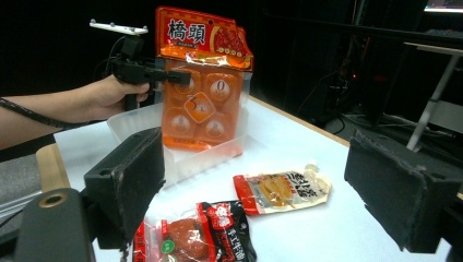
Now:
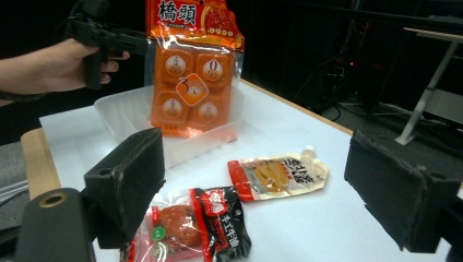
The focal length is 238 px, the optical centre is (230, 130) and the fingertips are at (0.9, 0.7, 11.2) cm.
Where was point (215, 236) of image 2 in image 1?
[221, 249]
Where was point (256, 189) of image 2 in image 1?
[260, 203]
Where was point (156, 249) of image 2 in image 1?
[166, 261]
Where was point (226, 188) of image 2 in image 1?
[232, 202]
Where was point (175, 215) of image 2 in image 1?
[183, 228]
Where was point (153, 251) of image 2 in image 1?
out of view
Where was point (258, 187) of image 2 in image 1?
[262, 201]
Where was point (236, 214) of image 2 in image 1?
[242, 227]
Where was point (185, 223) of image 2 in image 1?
[192, 236]
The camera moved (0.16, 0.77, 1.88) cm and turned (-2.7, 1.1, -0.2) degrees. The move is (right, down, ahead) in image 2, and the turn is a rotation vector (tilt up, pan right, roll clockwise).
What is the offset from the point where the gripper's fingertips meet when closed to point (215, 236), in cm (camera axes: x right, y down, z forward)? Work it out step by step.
In image 1: (221, 249)
Lens distortion: small
Without the rotation = (221, 249) rotated by (2.7, -1.1, 0.2) degrees = (216, 235)
Parallax in x = 216 − 215 = 1 px, too small to triangulate
Depth by eye ≈ 28.5 cm
Right of the camera = (x − centre x) × depth / focal length = (215 − 230) × 28.5 / 238 = -1.8 cm
Down from the camera = (y − centre y) × depth / focal length = (236 − 130) × 28.5 / 238 = 12.7 cm
Offset = (right, down, depth) − fingertips = (-1.8, 12.7, 28.5) − (0.9, 0.7, 11.2) = (-2.7, 12.0, 17.3) cm
Would closing now pinch that exact spot? no
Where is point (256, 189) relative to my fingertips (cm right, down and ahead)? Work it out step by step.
In image 1: (260, 203)
Lens distortion: small
Without the rotation = (260, 203) rotated by (2.7, -1.1, 0.2) degrees = (255, 191)
Parallax in y = 191 − 189 = 2 px, too small to triangulate
Depth by eye ≈ 34.6 cm
Right of the camera = (x − centre x) × depth / focal length = (256 − 230) × 34.6 / 238 = 3.8 cm
Down from the camera = (y − centre y) × depth / focal length = (189 − 130) × 34.6 / 238 = 8.6 cm
Offset = (right, down, depth) − fingertips = (3.8, 8.6, 34.6) − (0.9, 0.7, 11.2) = (2.9, 7.9, 23.4) cm
Would closing now pinch that exact spot? no
